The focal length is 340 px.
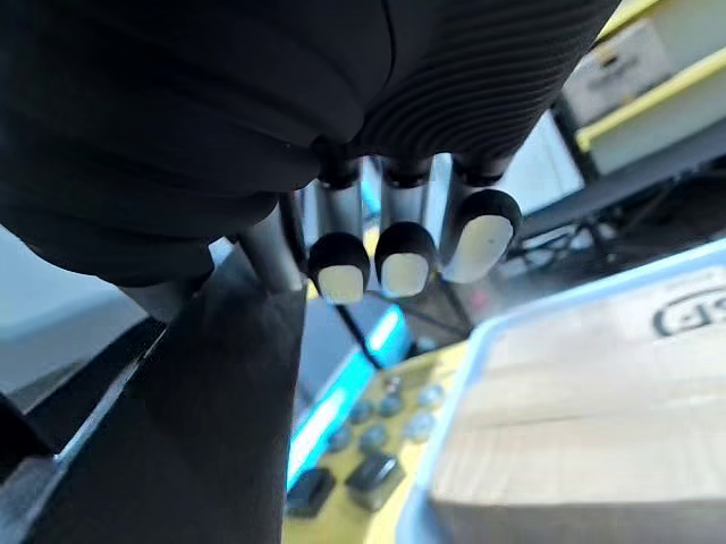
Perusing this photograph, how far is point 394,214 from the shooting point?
116 millimetres

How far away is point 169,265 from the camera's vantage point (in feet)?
0.257

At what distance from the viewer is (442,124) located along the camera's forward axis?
73 millimetres

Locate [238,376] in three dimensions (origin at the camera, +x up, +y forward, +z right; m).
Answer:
(-0.023, 0.090, -0.031)

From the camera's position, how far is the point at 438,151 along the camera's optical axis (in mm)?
83

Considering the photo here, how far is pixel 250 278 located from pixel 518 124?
85 millimetres

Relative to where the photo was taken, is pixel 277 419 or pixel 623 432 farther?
pixel 623 432

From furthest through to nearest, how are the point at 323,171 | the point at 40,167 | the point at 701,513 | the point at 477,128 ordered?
the point at 701,513 > the point at 323,171 > the point at 477,128 > the point at 40,167

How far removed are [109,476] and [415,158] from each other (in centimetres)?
9.3

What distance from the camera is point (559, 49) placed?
0.057 m

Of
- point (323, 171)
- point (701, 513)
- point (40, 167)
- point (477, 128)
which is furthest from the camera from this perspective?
point (701, 513)

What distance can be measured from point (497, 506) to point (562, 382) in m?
0.122

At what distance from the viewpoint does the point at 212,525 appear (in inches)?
2.75

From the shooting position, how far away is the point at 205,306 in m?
0.092

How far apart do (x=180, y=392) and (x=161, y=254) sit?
30mm

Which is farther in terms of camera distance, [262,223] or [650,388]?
[650,388]

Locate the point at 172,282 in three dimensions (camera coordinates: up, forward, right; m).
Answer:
(0.001, 0.087, -0.047)

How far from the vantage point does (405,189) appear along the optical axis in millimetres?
107

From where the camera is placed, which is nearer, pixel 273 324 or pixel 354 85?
pixel 354 85

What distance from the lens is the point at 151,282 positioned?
0.083 metres

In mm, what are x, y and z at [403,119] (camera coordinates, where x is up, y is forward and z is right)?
(36, 73, 10)

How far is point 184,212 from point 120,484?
51 millimetres

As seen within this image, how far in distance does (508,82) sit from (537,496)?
0.248 metres
